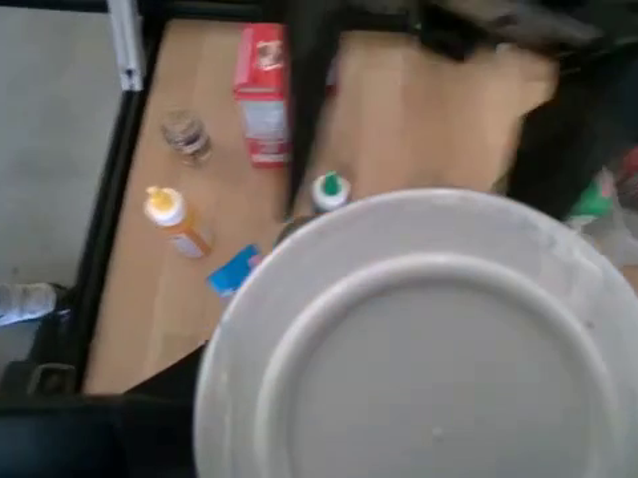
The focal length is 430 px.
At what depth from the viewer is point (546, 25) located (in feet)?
0.395

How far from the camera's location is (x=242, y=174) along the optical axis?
1.499 feet

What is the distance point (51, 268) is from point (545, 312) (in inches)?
57.87

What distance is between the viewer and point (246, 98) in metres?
0.348

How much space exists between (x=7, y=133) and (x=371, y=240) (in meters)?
1.734

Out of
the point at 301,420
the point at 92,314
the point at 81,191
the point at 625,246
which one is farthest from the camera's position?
the point at 81,191

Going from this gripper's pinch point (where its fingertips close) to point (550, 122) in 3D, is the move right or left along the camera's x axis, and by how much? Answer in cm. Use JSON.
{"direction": "right", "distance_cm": 5.4}

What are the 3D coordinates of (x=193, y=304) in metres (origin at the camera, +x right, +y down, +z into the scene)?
(-0.117, 0.062, 0.413)

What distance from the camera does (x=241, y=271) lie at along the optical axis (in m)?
0.289

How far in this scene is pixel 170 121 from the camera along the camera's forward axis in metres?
0.411

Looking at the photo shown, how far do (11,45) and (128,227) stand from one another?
1.557m

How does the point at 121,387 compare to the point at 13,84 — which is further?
the point at 13,84

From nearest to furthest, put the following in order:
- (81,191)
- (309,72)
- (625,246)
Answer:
(309,72) → (625,246) → (81,191)

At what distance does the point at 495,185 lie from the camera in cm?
44.5

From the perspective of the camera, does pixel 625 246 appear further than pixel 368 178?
No

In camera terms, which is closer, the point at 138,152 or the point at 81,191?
the point at 138,152

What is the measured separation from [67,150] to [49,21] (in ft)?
1.800

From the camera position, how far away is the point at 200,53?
0.510 meters

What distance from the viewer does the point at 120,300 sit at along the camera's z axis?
16.36 inches

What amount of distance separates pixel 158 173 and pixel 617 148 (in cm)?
42.9

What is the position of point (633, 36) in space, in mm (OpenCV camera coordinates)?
(90, -58, 117)

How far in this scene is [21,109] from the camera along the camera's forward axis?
4.796ft

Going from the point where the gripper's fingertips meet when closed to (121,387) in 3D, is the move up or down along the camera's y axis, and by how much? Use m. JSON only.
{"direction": "down", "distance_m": 0.113}

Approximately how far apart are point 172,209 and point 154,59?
0.264m

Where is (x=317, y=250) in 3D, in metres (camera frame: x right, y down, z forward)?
(0.000, 0.002, 0.060)

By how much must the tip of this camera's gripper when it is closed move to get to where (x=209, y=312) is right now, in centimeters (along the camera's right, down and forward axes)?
(-11.9, 5.1, 30.1)

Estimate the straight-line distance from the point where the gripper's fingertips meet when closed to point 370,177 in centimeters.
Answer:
35.7
